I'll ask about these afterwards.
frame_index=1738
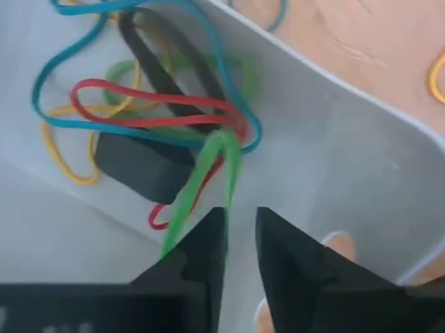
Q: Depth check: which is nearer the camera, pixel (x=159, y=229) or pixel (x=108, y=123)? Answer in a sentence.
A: Of the two, pixel (x=159, y=229) and pixel (x=108, y=123), the one nearest the camera is pixel (x=108, y=123).
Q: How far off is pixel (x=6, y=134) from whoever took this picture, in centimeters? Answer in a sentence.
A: In camera coordinates, pixel (x=6, y=134) has a depth of 16.1 cm.
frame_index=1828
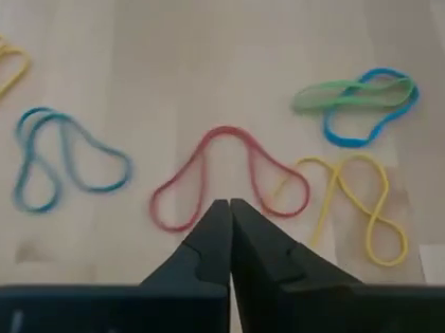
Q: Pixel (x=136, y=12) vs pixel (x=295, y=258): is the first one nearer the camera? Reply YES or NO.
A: NO.
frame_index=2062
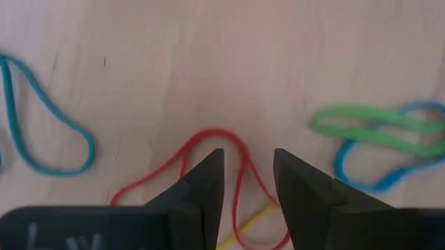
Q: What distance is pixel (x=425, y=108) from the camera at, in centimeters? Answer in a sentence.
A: The distance between the lens and pixel (x=425, y=108) is 12.6 cm.
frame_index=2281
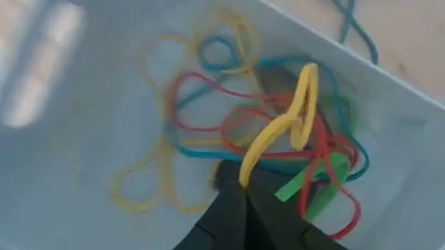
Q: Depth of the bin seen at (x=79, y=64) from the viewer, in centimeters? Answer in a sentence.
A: The bin seen at (x=79, y=64) lies at roughly 20.4 cm from the camera.
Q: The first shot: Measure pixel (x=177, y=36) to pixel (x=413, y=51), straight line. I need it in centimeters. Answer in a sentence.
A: Measured point to point, pixel (x=177, y=36) and pixel (x=413, y=51) are 9.8 cm apart.
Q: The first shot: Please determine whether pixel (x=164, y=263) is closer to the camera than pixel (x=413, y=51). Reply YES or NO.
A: YES.
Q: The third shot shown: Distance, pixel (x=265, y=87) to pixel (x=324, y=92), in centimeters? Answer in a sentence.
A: A straight line from pixel (x=265, y=87) to pixel (x=324, y=92) would be 3.2 cm long.
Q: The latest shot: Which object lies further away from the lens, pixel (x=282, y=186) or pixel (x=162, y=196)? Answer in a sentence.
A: Checking pixel (x=282, y=186) against pixel (x=162, y=196), the farther from the camera turns out to be pixel (x=162, y=196).
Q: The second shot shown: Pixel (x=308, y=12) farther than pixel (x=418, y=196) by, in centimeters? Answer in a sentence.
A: With pixel (x=418, y=196) set to zero depth, pixel (x=308, y=12) sits at 4.7 cm.
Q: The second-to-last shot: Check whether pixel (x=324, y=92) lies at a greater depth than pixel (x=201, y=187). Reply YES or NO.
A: YES.
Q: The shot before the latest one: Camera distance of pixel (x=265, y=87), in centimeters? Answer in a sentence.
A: The camera's distance to pixel (x=265, y=87) comes out to 12.1 cm.
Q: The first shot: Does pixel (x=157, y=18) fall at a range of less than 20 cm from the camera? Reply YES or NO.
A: YES.
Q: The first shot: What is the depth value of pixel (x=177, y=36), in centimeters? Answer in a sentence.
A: The camera's distance to pixel (x=177, y=36) comes out to 12.9 cm.
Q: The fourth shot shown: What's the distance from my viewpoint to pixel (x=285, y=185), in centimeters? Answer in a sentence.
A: From the lens, pixel (x=285, y=185) is about 17.2 cm away.
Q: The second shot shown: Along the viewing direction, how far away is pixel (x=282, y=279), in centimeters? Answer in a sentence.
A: Measured from the camera, pixel (x=282, y=279) is 6.5 cm away.
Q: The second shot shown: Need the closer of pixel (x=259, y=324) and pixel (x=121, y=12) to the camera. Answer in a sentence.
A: Between pixel (x=259, y=324) and pixel (x=121, y=12), the lens is nearest to pixel (x=259, y=324).
